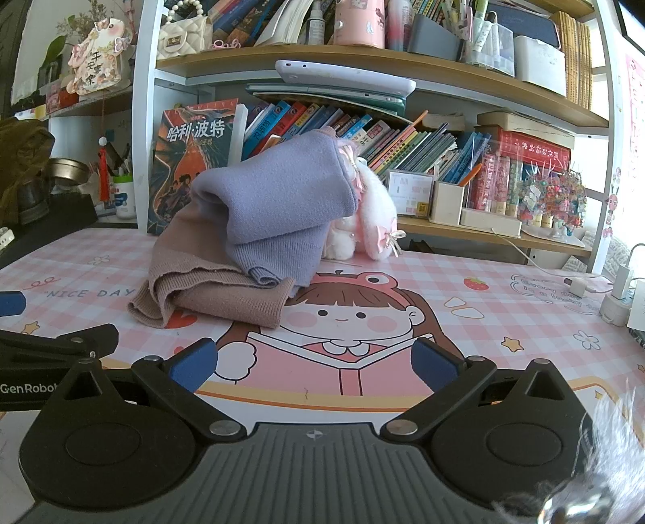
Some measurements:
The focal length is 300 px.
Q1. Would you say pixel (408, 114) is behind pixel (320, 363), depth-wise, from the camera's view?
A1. yep

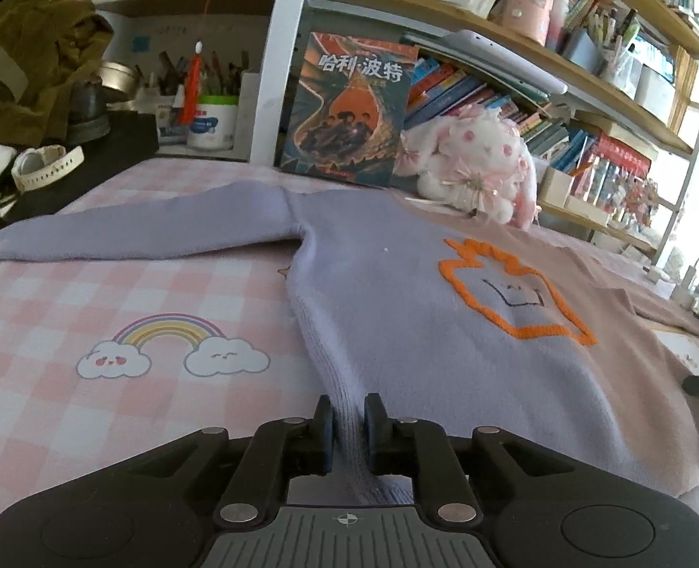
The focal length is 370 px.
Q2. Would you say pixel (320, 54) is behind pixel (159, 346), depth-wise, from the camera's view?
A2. yep

